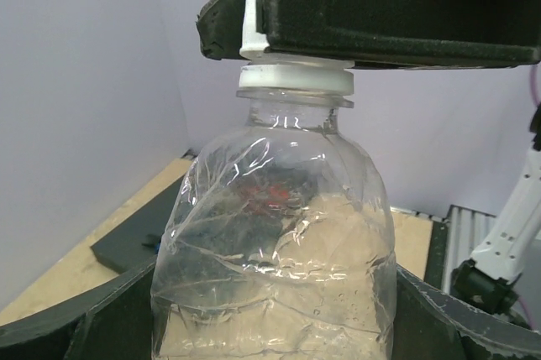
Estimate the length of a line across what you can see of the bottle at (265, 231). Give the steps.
Physical size ≈ 6.9 cm
Endpoints: (166, 228), (393, 235)
Apparent size = √((393 − 166)² + (235 − 228)²) = 227 px
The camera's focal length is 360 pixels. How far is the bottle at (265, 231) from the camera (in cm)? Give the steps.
Distance = focal length × physical size / apparent size = 360 × 6.9 / 227 = 10.9 cm
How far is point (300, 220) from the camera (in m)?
0.103
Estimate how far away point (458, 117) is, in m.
0.724
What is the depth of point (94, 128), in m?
0.748
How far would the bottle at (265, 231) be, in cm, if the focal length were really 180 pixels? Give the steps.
Distance = focal length × physical size / apparent size = 180 × 6.9 / 227 = 5.5 cm
